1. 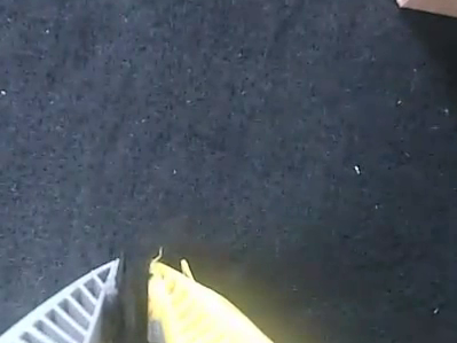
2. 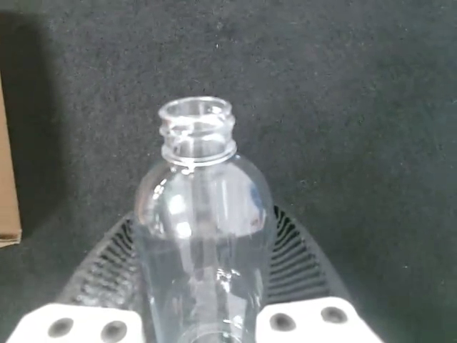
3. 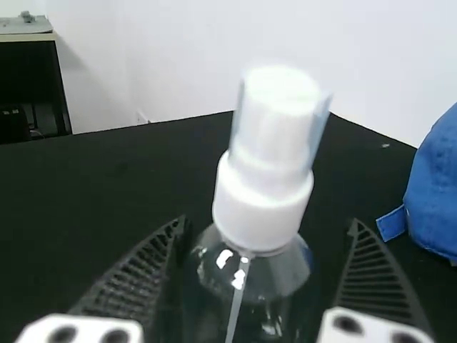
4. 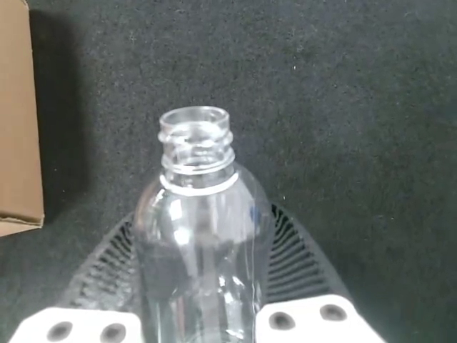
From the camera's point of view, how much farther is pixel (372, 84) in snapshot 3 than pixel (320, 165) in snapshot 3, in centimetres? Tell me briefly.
Close to 13.8cm.

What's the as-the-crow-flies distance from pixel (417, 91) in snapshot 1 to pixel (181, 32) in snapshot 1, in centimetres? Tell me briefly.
~7.2cm

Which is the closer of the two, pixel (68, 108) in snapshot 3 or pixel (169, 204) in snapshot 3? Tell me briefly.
Pixel (169, 204) in snapshot 3 is closer.

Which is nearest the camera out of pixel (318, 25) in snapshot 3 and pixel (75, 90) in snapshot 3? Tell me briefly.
Pixel (318, 25) in snapshot 3 is the nearer one.

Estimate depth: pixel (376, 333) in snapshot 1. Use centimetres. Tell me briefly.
14.3cm.

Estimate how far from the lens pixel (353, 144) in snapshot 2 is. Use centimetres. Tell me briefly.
Pixel (353, 144) in snapshot 2 sits about 18.6cm away.

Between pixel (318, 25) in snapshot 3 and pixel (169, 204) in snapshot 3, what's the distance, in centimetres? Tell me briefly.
About 41.4cm, straight-line.

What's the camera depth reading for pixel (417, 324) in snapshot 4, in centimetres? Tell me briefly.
I'd estimate 15.1cm.

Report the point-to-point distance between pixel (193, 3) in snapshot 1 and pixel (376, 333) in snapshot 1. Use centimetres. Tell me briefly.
My estimate is 10.8cm.

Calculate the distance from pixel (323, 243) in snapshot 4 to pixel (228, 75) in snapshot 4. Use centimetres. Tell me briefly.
roughly 10.7cm

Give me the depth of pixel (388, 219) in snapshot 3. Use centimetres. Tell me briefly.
Its depth is about 23.5cm.

